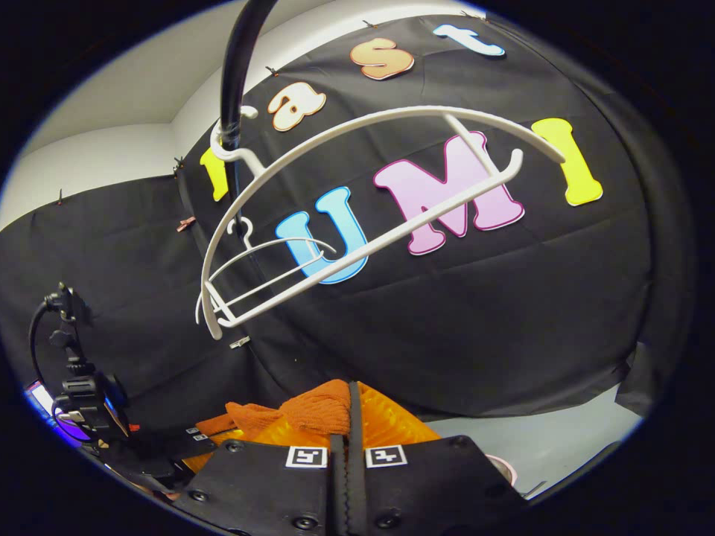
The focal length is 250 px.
Euclidean distance the spot at pixel [224, 222] to the spot at pixel [328, 255] (centimetres): 58.4
nearest pick (the spot at pixel [399, 184], the spot at pixel [465, 367]): spot at pixel [399, 184]
camera-to-spot at pixel [326, 257] distance (centimetres): 77.1
the spot at pixel [224, 222] camera depth (centimetres): 18.0
estimated depth of the spot at pixel [328, 255] (centimetres): 76.4
the spot at pixel [326, 185] distance to camera (centimetres): 69.7
the spot at pixel [307, 405] depth (centimetres): 10.3
